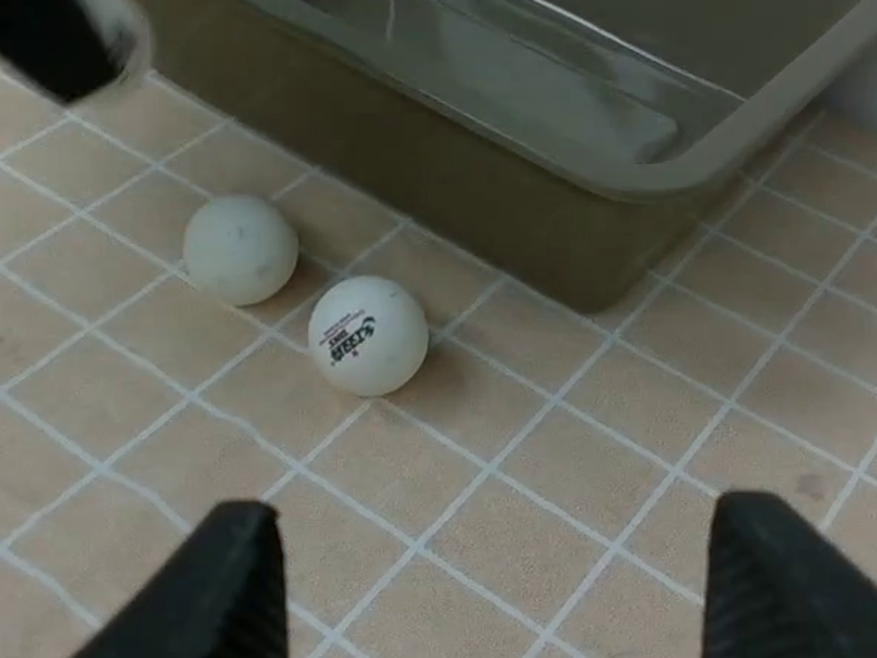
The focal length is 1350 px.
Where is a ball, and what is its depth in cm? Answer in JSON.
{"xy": [364, 322], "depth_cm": 43.9}
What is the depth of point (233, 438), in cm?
44.6
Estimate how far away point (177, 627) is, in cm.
9.2
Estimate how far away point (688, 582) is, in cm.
41.9
